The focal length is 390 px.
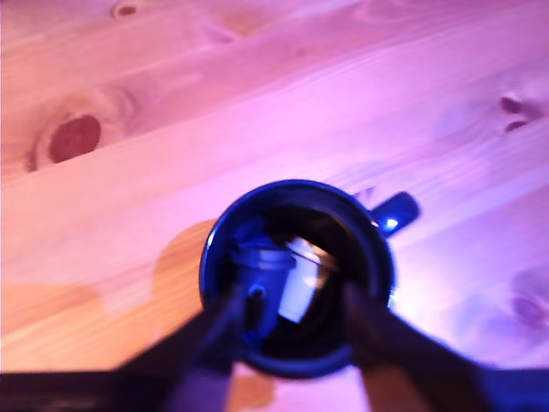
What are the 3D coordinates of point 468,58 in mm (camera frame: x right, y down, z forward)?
(150, -114, 302)

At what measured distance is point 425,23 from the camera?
12.06 inches

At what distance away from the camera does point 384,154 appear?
0.28m

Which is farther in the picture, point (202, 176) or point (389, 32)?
point (389, 32)

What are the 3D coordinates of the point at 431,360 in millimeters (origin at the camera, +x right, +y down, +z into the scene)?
(33, 32, 81)

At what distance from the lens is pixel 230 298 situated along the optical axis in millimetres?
119

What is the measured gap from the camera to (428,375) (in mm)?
73

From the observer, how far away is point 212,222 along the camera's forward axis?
0.842ft

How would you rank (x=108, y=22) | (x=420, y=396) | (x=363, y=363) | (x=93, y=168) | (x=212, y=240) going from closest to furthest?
(x=420, y=396) < (x=363, y=363) < (x=212, y=240) < (x=93, y=168) < (x=108, y=22)

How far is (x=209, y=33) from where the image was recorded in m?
0.29

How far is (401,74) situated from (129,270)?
0.24m

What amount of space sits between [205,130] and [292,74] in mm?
77

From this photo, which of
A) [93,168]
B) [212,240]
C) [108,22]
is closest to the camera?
[212,240]

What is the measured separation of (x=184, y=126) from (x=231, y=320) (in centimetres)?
18.8

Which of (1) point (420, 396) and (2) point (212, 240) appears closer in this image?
(1) point (420, 396)

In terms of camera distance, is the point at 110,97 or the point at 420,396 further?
the point at 110,97

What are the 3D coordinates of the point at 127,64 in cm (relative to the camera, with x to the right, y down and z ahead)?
(-10.4, -10.1, 27.9)

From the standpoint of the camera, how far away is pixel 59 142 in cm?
26.1

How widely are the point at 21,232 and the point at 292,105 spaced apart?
19.7 centimetres

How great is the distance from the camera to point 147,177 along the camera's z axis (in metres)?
0.26

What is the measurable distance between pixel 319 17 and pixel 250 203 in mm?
200

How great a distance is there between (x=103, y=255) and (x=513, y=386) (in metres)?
0.24

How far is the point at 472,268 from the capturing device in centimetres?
26.2
